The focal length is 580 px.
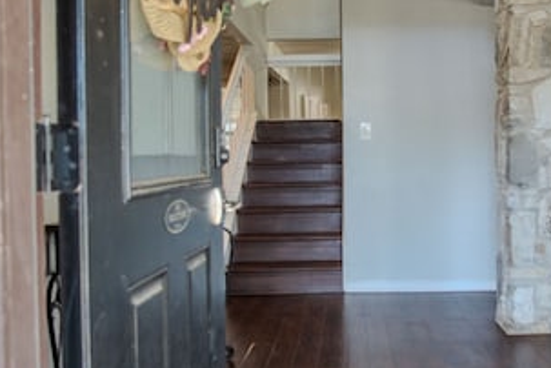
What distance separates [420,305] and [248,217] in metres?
1.61

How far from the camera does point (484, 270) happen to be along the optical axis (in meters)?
4.23

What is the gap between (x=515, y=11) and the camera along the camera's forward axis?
9.97ft

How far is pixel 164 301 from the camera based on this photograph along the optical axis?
132cm

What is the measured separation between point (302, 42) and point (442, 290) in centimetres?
332

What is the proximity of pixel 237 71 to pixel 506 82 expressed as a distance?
2.37 m

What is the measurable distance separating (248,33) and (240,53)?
181mm

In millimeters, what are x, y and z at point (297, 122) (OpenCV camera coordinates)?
(237, -606, 5715)

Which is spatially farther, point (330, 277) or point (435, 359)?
point (330, 277)

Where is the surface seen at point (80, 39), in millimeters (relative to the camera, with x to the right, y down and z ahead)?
(-312, -239, 1007)

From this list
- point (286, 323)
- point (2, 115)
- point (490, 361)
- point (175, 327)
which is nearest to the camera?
point (2, 115)

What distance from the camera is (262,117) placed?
6.47m

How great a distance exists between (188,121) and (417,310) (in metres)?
2.74

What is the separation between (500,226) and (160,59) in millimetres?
2624

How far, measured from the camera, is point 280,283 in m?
4.44

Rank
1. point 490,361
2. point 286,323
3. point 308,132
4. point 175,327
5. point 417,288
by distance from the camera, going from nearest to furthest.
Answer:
point 175,327 < point 490,361 < point 286,323 < point 417,288 < point 308,132

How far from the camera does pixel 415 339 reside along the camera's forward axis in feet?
10.5

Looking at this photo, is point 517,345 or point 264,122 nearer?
point 517,345

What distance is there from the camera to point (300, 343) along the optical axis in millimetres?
3236

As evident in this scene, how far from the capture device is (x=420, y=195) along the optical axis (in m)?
4.32

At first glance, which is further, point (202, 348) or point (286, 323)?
point (286, 323)

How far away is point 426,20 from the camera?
168 inches

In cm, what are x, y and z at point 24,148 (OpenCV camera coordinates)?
(-34, -5, 88)
